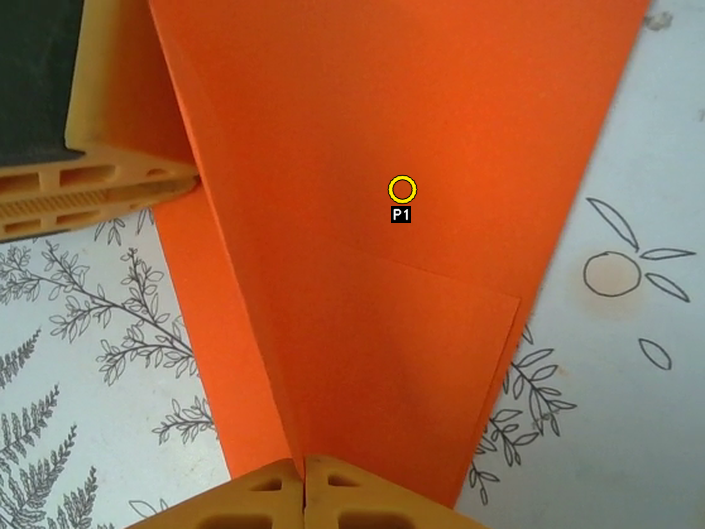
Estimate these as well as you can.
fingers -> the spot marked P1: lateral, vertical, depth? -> Right: 0.019 m, up: 0.048 m and forward: 0.030 m
